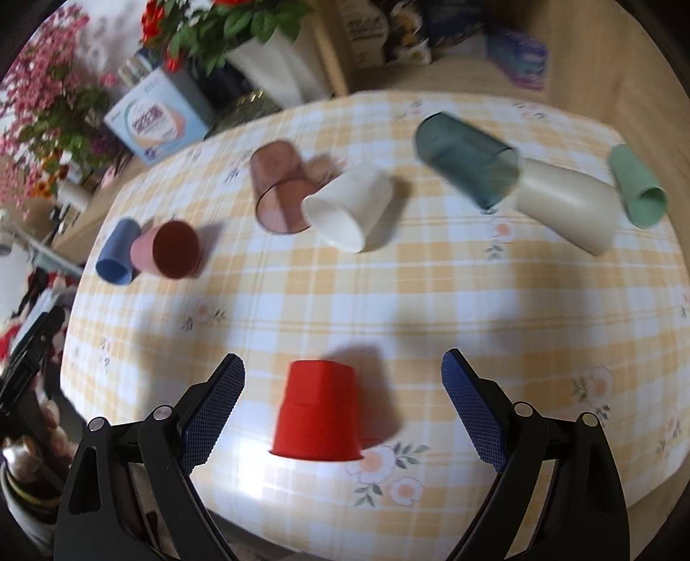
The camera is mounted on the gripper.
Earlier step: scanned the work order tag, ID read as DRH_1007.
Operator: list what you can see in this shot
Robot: There are cups in several colours, a checked floral tablecloth, flowers, some boxes and a two-jaw gripper.
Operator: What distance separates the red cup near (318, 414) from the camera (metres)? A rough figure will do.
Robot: 0.15 meters.
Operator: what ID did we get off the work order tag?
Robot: DRH_1007
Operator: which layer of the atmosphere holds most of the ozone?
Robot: The stratosphere
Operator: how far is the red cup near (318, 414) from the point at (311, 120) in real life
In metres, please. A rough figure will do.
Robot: 0.41 meters.
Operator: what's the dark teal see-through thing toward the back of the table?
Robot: It's a translucent cup lying on its side.
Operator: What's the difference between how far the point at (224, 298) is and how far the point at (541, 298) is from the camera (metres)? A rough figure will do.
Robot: 0.09 meters.
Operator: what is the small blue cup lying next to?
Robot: It's lying next to a pinkish-red cup on the left side of the table.
